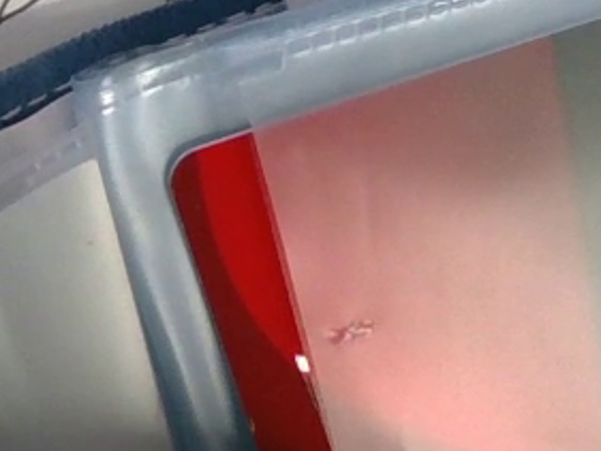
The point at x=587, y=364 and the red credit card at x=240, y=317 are 3.7 centimetres apart.
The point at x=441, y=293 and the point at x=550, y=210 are 1.3 centimetres apart.
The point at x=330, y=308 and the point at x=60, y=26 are 3.5 centimetres apart.
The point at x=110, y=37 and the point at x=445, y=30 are 2.9 centimetres apart.
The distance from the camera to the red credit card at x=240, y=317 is 8.4 centimetres.
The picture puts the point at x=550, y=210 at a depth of 8.8 centimetres.
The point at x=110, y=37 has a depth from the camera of 8.1 centimetres.
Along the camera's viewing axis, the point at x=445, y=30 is 7.9 centimetres out.
